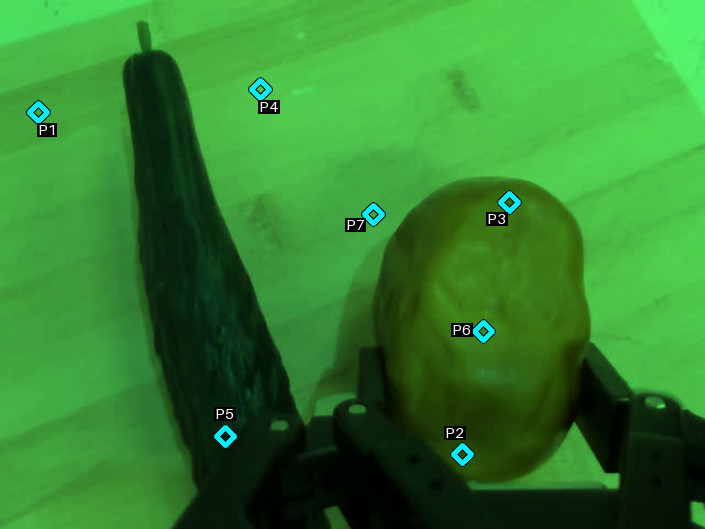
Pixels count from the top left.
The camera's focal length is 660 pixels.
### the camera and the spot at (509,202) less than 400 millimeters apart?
Yep

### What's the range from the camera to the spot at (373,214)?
254 millimeters

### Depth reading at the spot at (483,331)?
156 millimeters

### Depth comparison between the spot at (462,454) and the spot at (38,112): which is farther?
The spot at (38,112)

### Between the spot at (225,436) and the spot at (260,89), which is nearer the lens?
The spot at (225,436)

